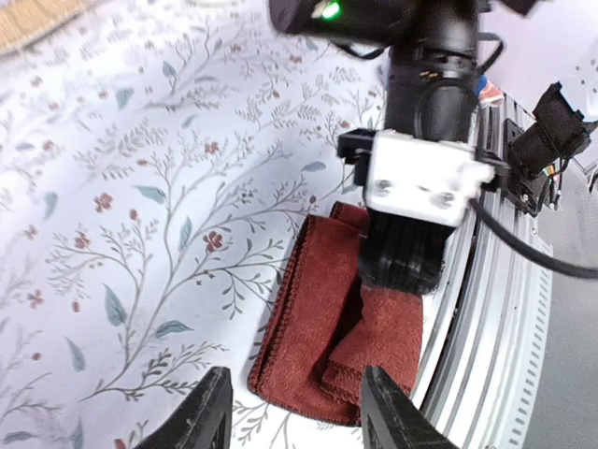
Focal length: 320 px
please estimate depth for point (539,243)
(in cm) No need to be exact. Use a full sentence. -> Seen from the camera, point (539,243) lies at a depth of 34 cm.
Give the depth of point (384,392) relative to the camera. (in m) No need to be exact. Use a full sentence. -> Point (384,392) appears at a camera distance of 0.07 m.
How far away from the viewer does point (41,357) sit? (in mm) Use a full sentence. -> The camera is separated from point (41,357) by 157 mm.
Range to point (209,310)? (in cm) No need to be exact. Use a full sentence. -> Looking through the camera, point (209,310) is about 21 cm away.
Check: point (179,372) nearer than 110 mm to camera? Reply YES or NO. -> NO
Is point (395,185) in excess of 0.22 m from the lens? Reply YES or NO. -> NO
